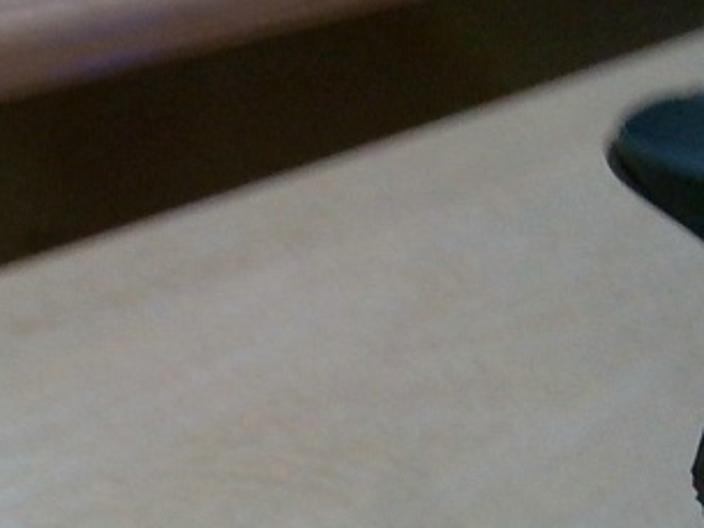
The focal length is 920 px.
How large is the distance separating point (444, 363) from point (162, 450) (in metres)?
0.080

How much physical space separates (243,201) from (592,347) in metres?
0.107

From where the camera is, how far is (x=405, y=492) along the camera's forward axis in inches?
8.63

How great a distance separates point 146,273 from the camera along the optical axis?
244 mm

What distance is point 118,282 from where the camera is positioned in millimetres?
239

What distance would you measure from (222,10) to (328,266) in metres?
0.082

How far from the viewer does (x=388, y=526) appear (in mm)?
212

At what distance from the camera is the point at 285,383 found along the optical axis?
0.231m

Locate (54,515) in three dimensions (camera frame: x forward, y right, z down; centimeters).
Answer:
(19.4, -6.5, 5.5)

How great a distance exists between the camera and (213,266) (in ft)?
0.824

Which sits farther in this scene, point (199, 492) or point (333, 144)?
point (333, 144)

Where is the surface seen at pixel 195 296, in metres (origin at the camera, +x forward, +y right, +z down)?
(0.243, -0.042, 0.009)

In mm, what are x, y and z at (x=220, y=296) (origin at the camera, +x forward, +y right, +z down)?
(245, -36, 9)

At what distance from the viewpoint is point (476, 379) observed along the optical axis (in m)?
0.248

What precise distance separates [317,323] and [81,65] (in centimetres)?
9.3

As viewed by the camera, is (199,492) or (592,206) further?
(592,206)

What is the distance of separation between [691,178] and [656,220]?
0.058ft

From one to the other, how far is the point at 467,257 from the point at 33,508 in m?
0.144

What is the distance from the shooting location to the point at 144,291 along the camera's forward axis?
0.786 feet

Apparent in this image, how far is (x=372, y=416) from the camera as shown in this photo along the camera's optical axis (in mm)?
231
